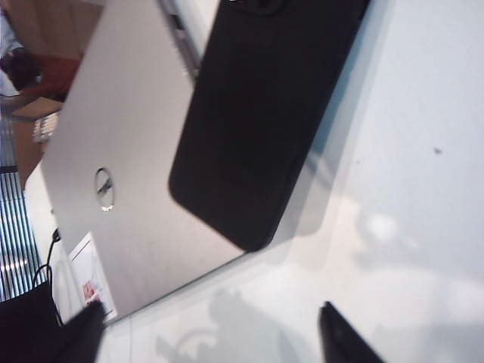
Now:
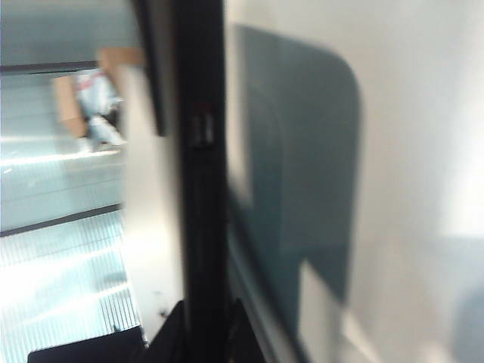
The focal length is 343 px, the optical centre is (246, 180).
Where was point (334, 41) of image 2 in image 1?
out of view
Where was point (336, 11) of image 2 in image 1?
out of view
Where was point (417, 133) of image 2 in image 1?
out of view
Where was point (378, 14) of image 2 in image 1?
out of view
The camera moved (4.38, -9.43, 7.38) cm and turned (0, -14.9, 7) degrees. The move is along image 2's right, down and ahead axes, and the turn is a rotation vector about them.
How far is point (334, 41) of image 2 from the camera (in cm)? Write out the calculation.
Match in image 1: out of view, so can't triangulate
Depth by eye ≈ 7.4 cm
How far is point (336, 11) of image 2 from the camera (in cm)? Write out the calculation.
Match in image 1: out of view, so can't triangulate
Depth by eye ≈ 7.1 cm
